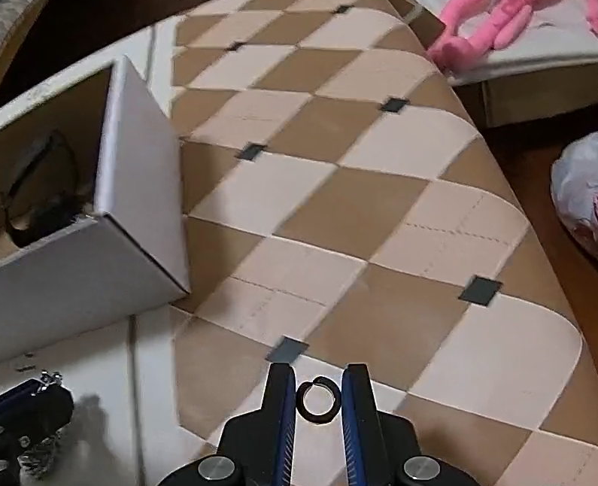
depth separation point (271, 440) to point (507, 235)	10.2 centimetres
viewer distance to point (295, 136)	25.3 centimetres
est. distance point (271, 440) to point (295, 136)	19.5 centimetres
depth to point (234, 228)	23.2 centimetres
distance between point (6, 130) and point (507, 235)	28.5 centimetres
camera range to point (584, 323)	55.0 centimetres
